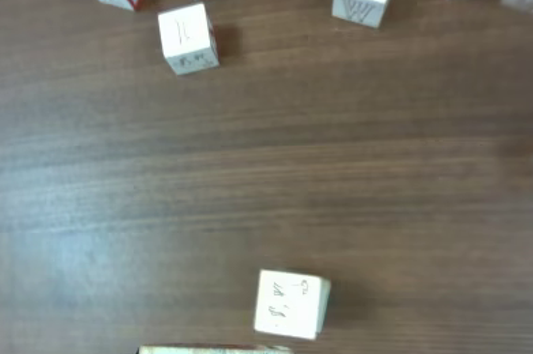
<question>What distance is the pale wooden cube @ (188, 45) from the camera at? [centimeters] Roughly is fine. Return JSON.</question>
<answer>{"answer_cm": 28}</answer>
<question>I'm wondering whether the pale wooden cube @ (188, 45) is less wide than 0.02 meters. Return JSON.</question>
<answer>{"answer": false}</answer>
